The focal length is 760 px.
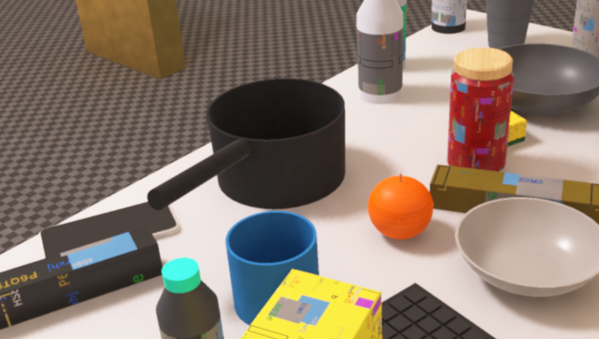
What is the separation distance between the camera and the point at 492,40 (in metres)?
1.275

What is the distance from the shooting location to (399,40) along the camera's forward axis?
1.095m

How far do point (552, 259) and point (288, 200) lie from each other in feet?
1.003

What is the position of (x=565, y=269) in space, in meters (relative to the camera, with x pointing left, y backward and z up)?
(-0.274, -0.776, -0.103)

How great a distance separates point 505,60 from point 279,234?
34.1 centimetres

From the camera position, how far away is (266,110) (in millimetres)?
1022

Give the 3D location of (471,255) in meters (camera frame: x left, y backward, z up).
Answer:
(-0.178, -0.784, -0.090)

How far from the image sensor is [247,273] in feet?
2.309

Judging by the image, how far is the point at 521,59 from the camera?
1.161 meters

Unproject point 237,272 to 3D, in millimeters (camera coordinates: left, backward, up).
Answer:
(58, -714, -97)

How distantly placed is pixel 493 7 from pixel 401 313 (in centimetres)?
69.1

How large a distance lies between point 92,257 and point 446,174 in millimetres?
408

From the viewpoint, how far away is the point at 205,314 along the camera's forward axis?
623 mm

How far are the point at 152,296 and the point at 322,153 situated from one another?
0.256 metres

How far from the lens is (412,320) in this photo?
70.9 cm

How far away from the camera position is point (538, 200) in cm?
82.1

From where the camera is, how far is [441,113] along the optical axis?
1096mm

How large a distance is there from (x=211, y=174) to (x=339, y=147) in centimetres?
18.7
